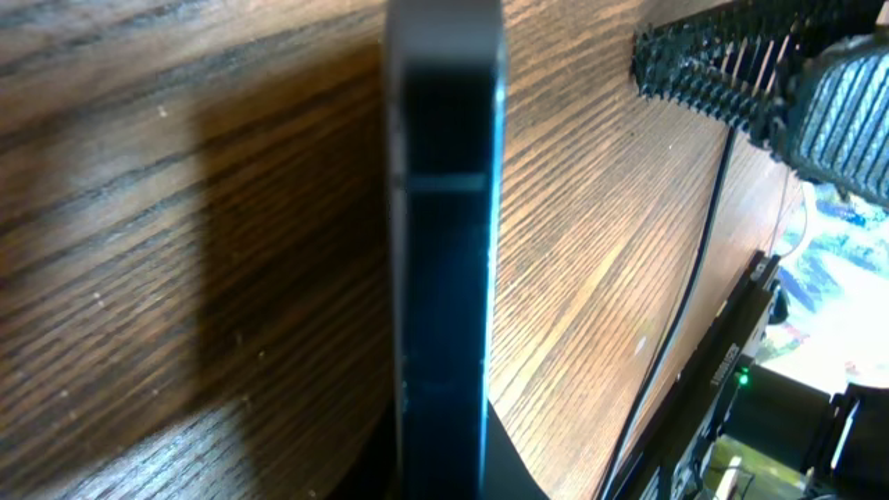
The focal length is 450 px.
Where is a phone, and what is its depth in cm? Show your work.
Pixel: (447, 250)
Edges: (391, 249), (495, 249)
Size in the image = 495 - 391 = 104 px
Actual size ~ 1.1 cm
Distance = focal length * actual size / size in the image = 450 * 1.1 / 104 = 4.8 cm
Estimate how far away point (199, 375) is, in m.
0.082
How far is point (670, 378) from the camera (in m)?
0.335
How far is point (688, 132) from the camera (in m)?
0.217
